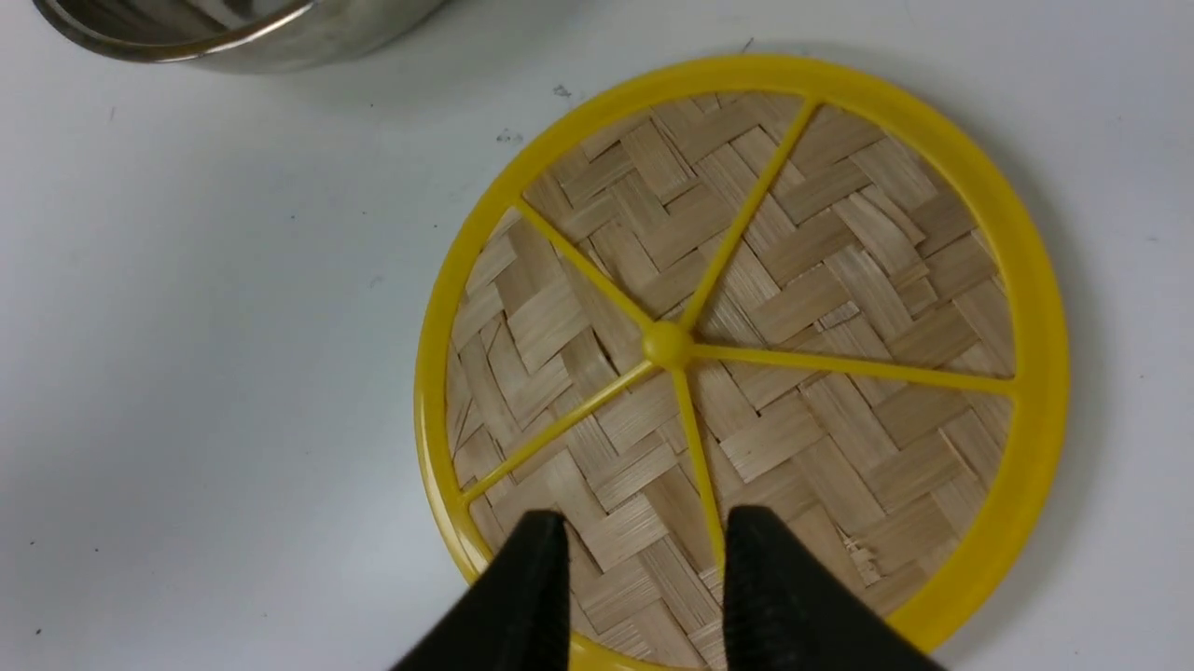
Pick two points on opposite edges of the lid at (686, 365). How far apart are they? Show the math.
Actual span ≈ 22.5 cm
Edge pixels: (418, 392), (1063, 329)
Apparent span = √((1063 - 418)² + (392 - 329)²) = 648 px
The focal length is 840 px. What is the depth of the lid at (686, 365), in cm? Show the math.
Distance from the camera = focal length · actual span / apparent span = 840 · 22.5 / 648 = 29.2 cm
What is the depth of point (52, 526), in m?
0.41
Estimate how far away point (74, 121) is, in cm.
45.4
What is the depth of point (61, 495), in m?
0.41
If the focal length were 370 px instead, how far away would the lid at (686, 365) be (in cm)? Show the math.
Distance from the camera = focal length · actual span / apparent span = 370 · 22.5 / 648 = 12.8 cm
